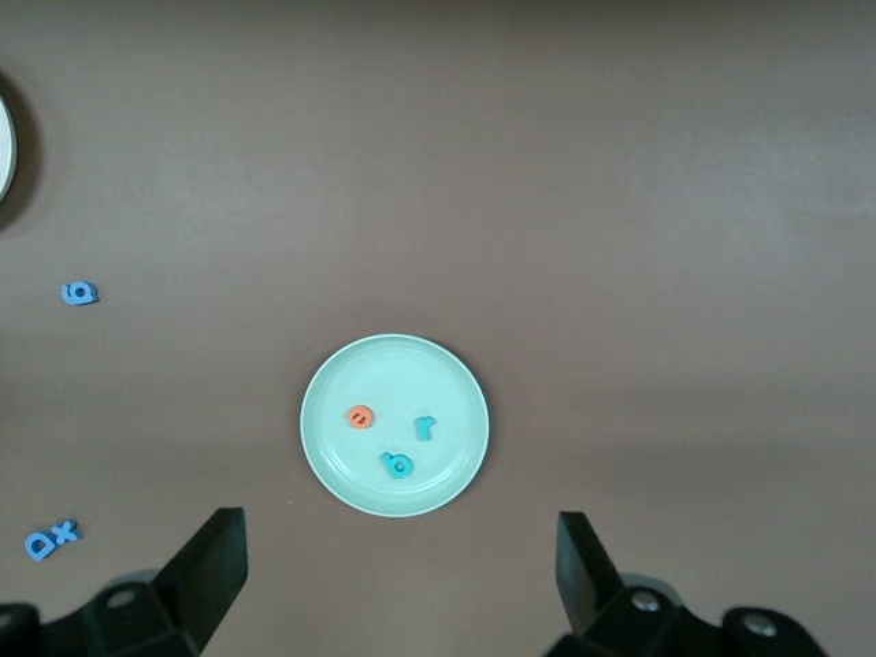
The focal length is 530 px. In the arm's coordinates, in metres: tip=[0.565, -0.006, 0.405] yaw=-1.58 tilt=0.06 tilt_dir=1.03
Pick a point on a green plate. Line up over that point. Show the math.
Green plate: at (330, 438)
Spot straight below the gripper: (445, 355)
Gap right in the image ≈ -0.127 m
Gap up in the image ≈ -0.092 m
Image right, in the arm's axes = (cos(yaw), sin(yaw)) = (cos(-1.58), sin(-1.58)) = (-0.009, -1.000)
Image up, in the arm's axes = (-sin(yaw), cos(yaw)) = (1.000, -0.009)
Move = gap right × image right + gap up × image up = -0.127 × (-0.009, -1.000) + (-0.092) × (1.000, -0.009) = (-0.091, 0.128) m
Target = tip + move = (0.565, -0.006) + (-0.091, 0.128) = (0.474, 0.122) m
Length of the move = √((-0.091)² + 0.128²) = 0.157 m
Already lined up (within 0.02 m)? 0.157 ≥ 0.02, so no
